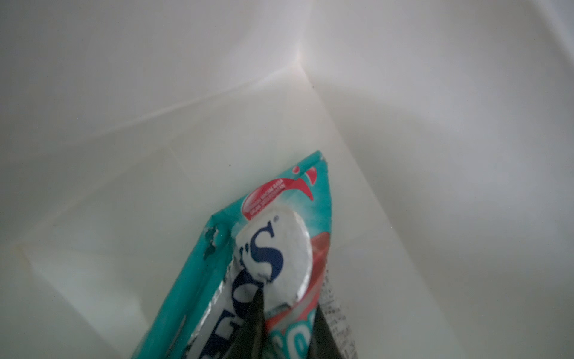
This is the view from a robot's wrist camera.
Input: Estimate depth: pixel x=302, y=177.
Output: 3.3 inches
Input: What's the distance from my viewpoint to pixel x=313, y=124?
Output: 4.0 inches
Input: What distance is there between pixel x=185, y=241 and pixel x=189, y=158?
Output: 1.5 inches
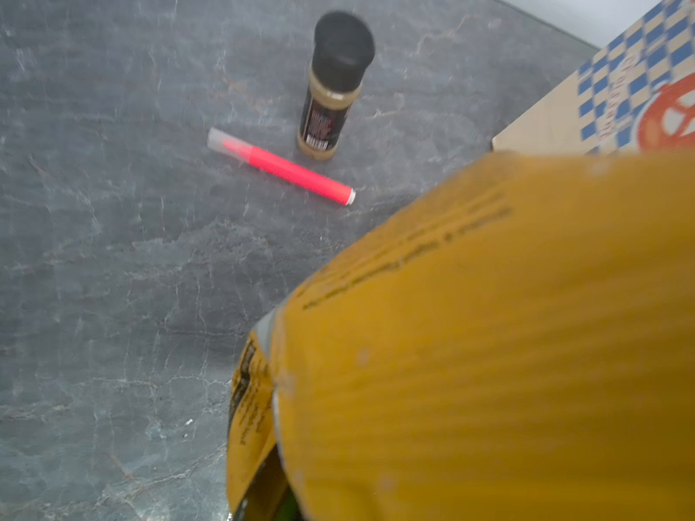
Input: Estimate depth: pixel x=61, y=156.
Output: 8.2 inches
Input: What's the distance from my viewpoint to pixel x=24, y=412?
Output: 6.6 inches
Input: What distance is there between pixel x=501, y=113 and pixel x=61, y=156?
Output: 18.5 inches
